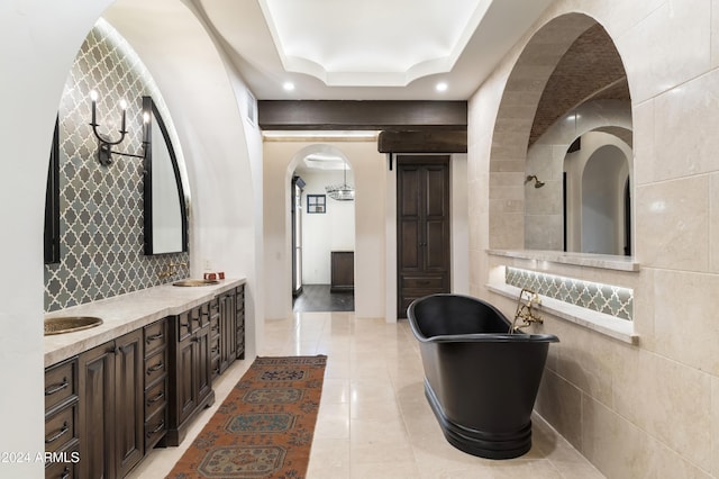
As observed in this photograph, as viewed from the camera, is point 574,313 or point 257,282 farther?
point 257,282

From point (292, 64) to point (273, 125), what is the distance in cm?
95

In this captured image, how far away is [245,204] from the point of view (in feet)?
13.4

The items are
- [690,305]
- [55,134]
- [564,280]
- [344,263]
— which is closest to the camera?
[690,305]

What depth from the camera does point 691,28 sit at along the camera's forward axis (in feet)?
5.02

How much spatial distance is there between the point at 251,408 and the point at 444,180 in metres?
4.43

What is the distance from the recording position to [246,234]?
409 cm

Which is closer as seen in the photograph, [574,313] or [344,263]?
[574,313]

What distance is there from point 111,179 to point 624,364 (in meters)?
3.41

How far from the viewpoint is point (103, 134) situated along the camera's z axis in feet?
8.61

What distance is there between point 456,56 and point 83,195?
3.12m

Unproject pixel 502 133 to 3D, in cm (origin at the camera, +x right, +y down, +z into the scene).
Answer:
(136, -101, 359)

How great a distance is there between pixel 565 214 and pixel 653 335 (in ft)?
14.6

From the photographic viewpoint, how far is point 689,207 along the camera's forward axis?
156 cm

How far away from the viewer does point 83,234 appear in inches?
94.2

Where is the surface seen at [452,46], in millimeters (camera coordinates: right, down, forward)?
(862, -1792, 3502)

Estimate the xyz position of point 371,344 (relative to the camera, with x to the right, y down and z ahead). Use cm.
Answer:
(15, 132, 474)

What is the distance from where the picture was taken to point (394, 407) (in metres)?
2.99

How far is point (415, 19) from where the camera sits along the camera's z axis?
312cm

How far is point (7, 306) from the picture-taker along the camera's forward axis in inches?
45.2

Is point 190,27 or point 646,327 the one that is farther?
point 190,27

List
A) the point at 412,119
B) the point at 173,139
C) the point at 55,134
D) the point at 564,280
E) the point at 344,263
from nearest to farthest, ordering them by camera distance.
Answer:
the point at 55,134 < the point at 564,280 < the point at 173,139 < the point at 412,119 < the point at 344,263

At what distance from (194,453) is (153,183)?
2.17m
